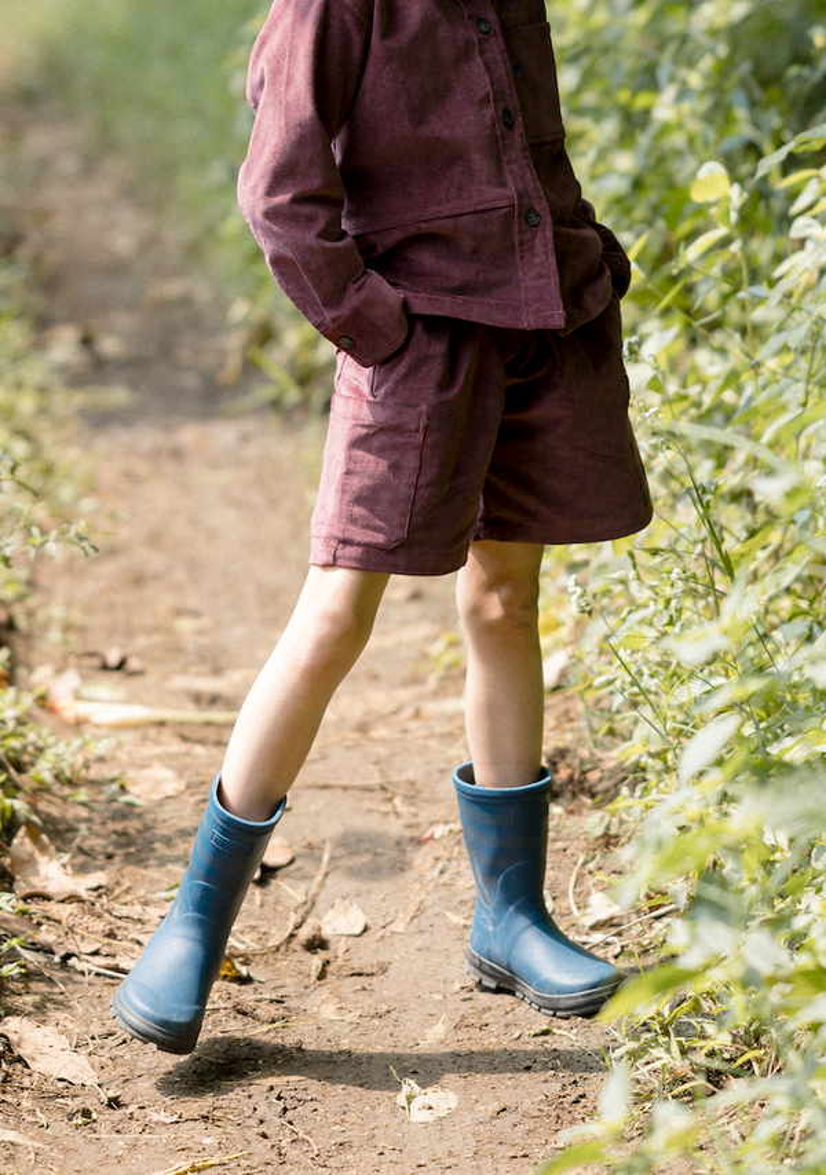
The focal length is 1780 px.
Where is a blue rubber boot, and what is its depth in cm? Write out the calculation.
Position in the image: (192, 933)
Endpoints: (147, 1043), (285, 801)
Size in the image = sqrt((285 - 147)^2 + (1043 - 801)^2) = 279 px
Physical size: about 23.1 cm
Distance from the camera = focal length * physical size / size in the image = 1780 * 23.1 / 279 = 147.4 cm
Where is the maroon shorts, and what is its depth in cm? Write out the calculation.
Position in the image: (478, 446)
Endpoints: (318, 493), (627, 405)
Size in the image = sqrt((627 - 318)^2 + (493 - 405)^2) = 321 px
Physical size: about 25.8 cm
Distance from the camera = focal length * physical size / size in the image = 1780 * 25.8 / 321 = 143.1 cm
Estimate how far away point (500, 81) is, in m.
1.403
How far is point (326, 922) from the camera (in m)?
1.715
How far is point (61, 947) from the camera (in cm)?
161.5
